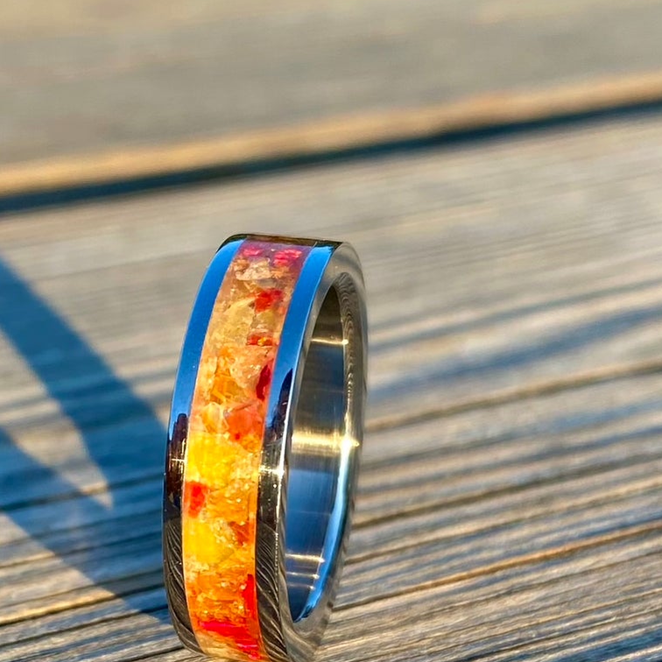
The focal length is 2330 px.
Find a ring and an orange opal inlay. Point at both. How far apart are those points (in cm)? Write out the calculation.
Ring: pixel (263, 449), depth ≈ 11.6 cm
Orange opal inlay: pixel (233, 449), depth ≈ 11.6 cm
Difference across the image ≈ 0.1 cm
Depth difference = 11.6 − 11.6 = 0.0 cm
Straight-line distance = √(difference across the image² + depth difference²) = √(0.1² + 0.0²) = 0.1 cm
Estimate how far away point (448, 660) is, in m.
0.127
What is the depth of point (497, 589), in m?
0.133
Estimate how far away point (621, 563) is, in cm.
13.5
